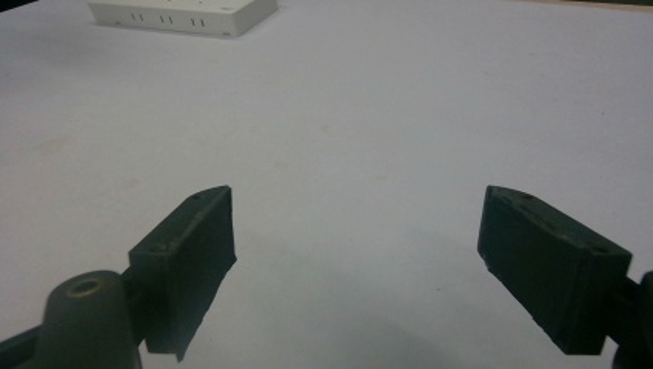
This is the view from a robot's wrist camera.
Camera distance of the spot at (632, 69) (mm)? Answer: about 243 mm
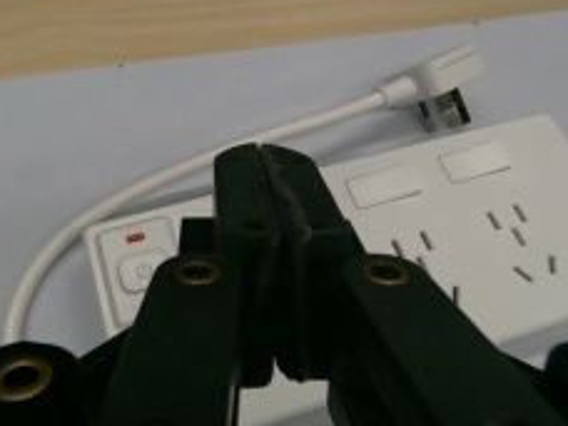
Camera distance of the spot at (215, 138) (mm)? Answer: about 252 mm
